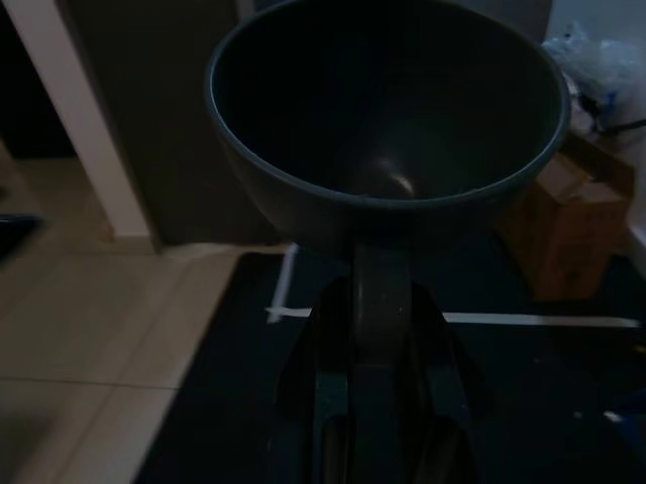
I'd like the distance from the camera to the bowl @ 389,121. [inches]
The estimated depth of the bowl @ 389,121 from the camera is 6.5 in.

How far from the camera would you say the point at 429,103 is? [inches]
The point at 429,103 sits 6.1 in from the camera.

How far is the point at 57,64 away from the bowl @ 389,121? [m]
The straight-line distance between the point at 57,64 and the bowl @ 389,121 is 1.223 m.

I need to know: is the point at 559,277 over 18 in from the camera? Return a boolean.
True

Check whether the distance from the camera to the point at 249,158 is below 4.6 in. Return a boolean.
True

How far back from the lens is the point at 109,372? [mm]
The range from the camera to the point at 109,372 is 1007 mm.

